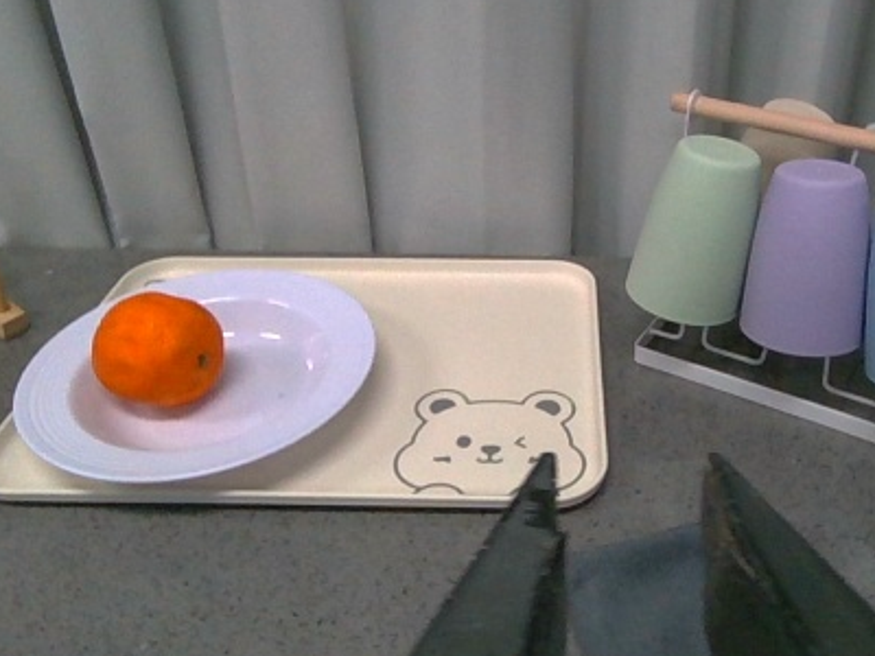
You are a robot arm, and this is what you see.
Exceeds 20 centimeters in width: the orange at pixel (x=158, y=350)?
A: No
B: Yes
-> A
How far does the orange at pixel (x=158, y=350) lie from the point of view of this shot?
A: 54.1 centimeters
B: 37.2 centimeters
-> A
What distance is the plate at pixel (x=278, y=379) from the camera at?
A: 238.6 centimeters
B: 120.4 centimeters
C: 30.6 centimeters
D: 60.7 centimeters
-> D
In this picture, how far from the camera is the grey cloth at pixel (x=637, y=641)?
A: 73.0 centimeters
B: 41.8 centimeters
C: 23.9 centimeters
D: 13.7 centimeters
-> B
